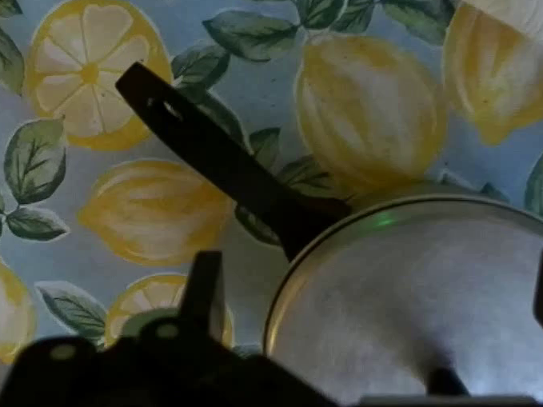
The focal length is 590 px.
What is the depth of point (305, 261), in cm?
24.9
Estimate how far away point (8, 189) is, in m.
0.33
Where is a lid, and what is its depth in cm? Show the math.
Pixel: (403, 303)
Edges: (434, 368), (443, 195)
Apparent size = sqrt((443 - 434)^2 + (368 - 195)^2) = 173 px
Real size: about 7.5 cm
Depth = focal length * real size / apparent size = 590 * 7.5 / 173 = 25.6 cm
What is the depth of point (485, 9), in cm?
26.3
